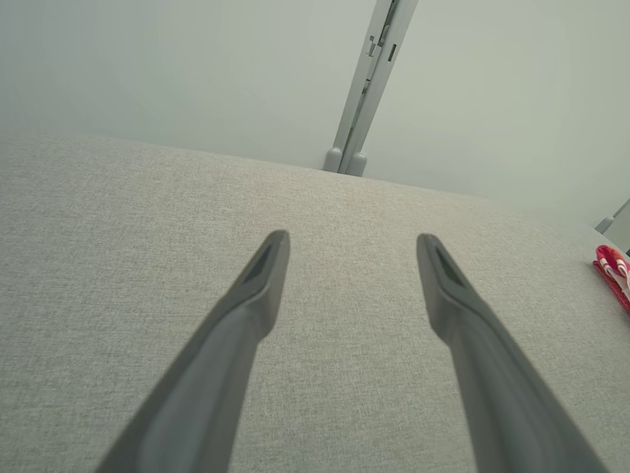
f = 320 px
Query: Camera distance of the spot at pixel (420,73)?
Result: 0.702 m or so.
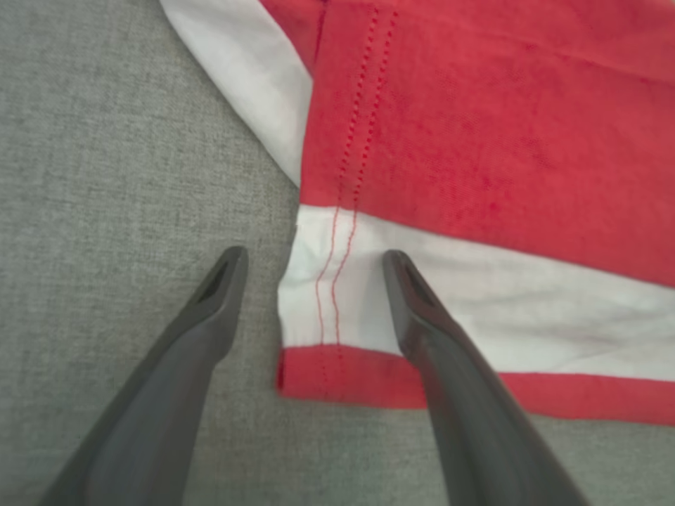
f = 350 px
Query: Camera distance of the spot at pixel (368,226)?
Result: 0.107 m or so.
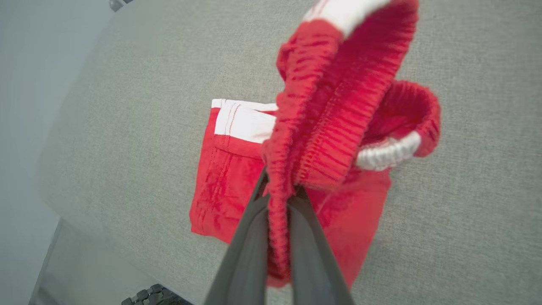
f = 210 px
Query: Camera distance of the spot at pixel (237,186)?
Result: 0.214 m or so.
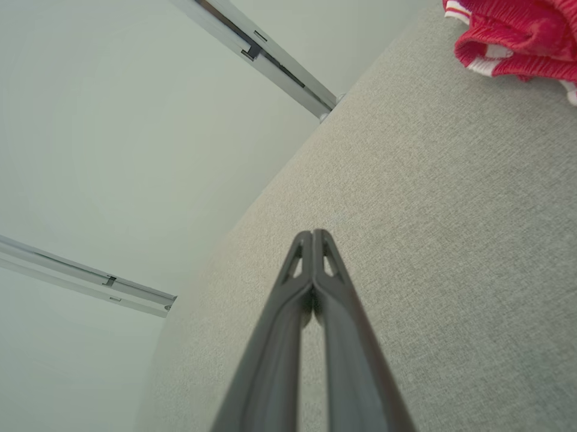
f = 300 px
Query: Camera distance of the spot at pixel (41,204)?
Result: 0.981 m or so.
